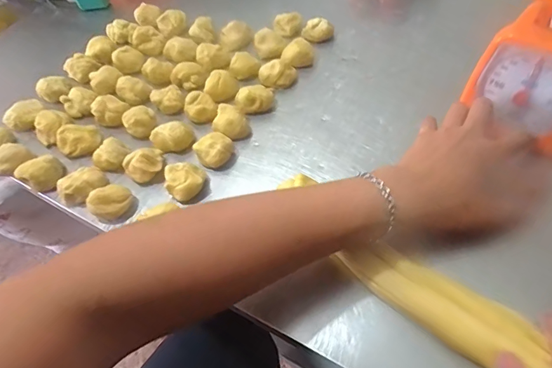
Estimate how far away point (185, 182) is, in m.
0.43
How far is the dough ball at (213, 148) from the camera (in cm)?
47.6
